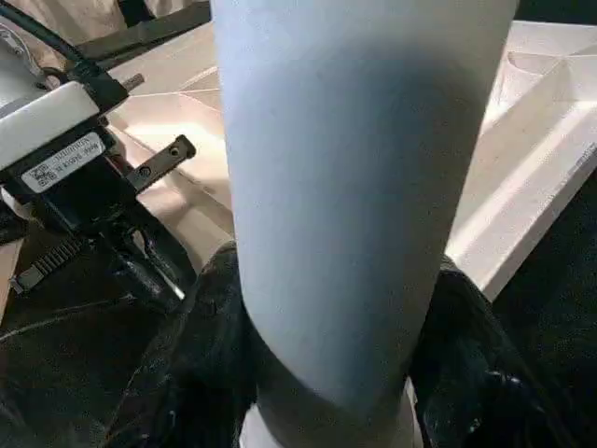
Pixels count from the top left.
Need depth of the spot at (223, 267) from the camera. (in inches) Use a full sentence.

The camera sees the spot at (223, 267) at a depth of 3.0in.

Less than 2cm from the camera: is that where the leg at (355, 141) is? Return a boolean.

false

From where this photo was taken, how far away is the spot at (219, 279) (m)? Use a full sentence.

In camera coordinates, the spot at (219, 279) has a depth of 0.073m.

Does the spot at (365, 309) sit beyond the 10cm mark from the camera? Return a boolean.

false

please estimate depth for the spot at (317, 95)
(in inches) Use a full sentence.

The spot at (317, 95) sits 1.8in from the camera.

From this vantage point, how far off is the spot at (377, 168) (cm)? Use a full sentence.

The spot at (377, 168) sits 5.0cm from the camera.

